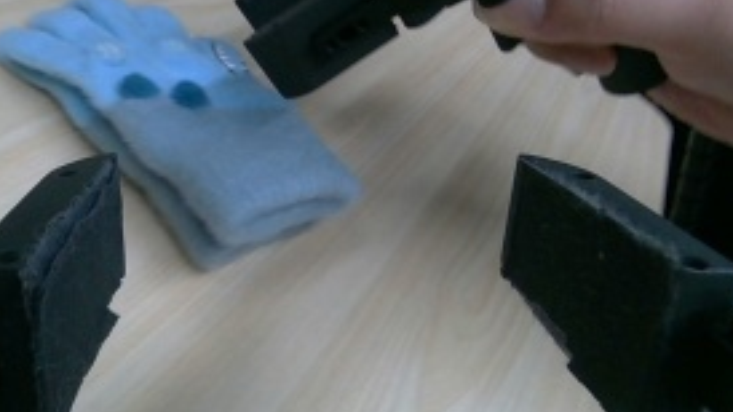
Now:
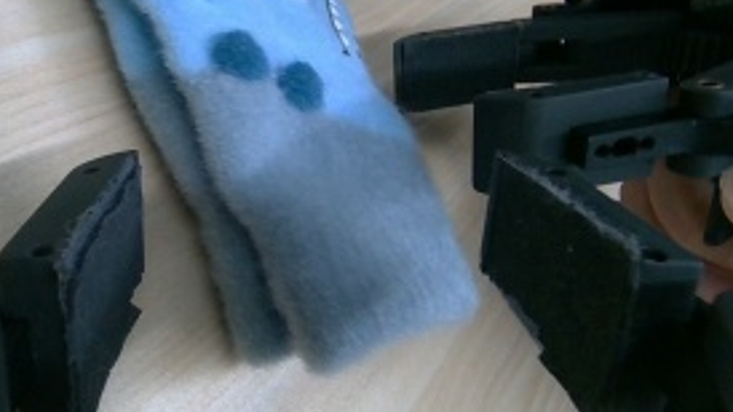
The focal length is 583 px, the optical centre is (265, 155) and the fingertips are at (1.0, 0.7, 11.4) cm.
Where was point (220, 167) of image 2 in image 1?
[139, 149]
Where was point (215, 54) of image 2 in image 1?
[120, 91]
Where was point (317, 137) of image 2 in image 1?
[210, 120]
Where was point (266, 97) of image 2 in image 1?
[162, 105]
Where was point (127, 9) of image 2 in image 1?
[66, 88]
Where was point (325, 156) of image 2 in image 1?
[213, 126]
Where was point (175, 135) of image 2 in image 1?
[114, 146]
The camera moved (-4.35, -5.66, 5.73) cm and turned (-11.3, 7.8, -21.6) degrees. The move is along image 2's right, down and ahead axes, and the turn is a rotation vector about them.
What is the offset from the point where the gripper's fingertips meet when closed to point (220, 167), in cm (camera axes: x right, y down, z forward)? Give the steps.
In image 1: (139, 149)
Lens distortion: small
Without the rotation = (139, 149) rotated by (11.3, -7.8, 21.6) degrees = (84, -33)
Shift in y = -33 - 167 = -200 px
Pixels from centre = -33 - 155 = -188 px
Depth = (focal length * move down - pixels from centre * move ahead) / shift = (583 * (-5.66) - (-188) * 5.73) / (-200) = (-3299.78 - (-1077.24)) / (-200) = -2222.54 / (-200) = 11.1 cm
Right of the camera = (x - centre x) * depth / focal length = (220 - 265) * 11.1 / 583 = -0.9 cm
Down from the camera = (y - centre y) * depth / focal length = (167 - 155) * 11.1 / 583 = 0.2 cm
From the fingertips = (right, down, depth) - fingertips = (-0.9, 0.2, 11.1) - (1.0, 0.7, 11.4) = (-1.9, -0.5, -0.3) cm
Between the fingers? yes
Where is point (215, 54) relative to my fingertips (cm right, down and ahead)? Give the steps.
In image 1: (120, 91)
Lens distortion: small
Without the rotation = (120, 91) rotated by (11.3, -7.8, 21.6) degrees = (84, -103)
Shift in y = -103 - 54 = -157 px
Pixels from centre = -103 - 155 = -258 px
Depth = (focal length * move down - pixels from centre * move ahead) / shift = (583 * (-5.66) - (-258) * 5.73) / (-157) = (-3299.78 - (-1478.34)) / (-157) = -1821.44 / (-157) = 11.6 cm
Right of the camera = (x - centre x) * depth / focal length = (215 - 265) * 11.6 / 583 = -1.0 cm
Down from the camera = (y - centre y) * depth / focal length = (54 - 155) * 11.6 / 583 = -2.0 cm
From the fingertips = (right, down, depth) - fingertips = (-1.0, -2.0, 11.6) - (1.0, 0.7, 11.4) = (-2.0, -2.7, 0.2) cm
Between the fingers? no
